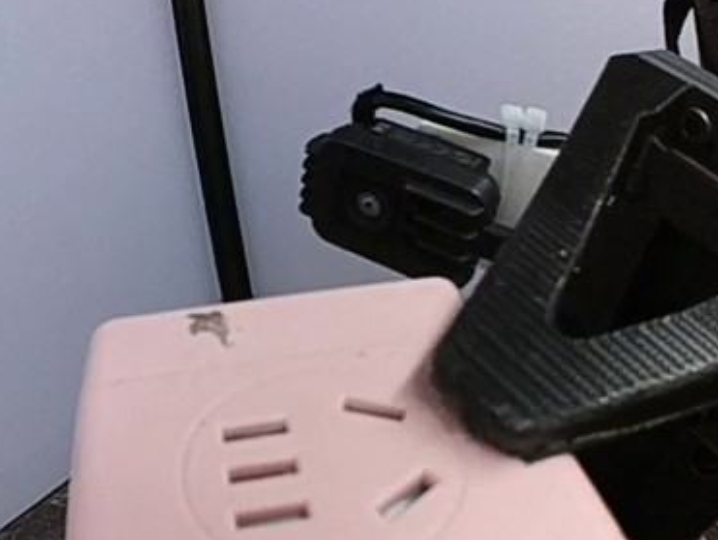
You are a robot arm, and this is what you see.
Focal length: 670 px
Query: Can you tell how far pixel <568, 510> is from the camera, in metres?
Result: About 0.064 m.
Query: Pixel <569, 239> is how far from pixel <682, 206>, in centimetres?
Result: About 3.1 cm.
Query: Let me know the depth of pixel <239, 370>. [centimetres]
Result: About 8.4 cm.
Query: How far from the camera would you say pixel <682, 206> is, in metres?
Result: About 0.103 m.
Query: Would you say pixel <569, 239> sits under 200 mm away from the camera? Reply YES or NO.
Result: YES.
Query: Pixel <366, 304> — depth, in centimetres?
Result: About 9.5 cm.
